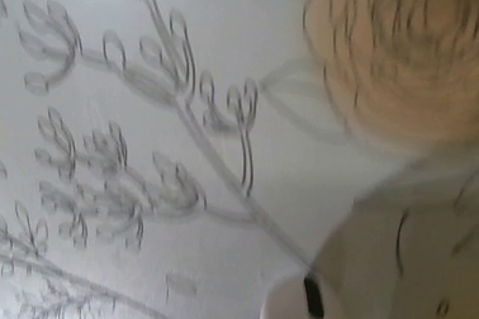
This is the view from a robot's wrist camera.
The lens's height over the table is 8 cm.
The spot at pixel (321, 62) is 0 cm above the table.
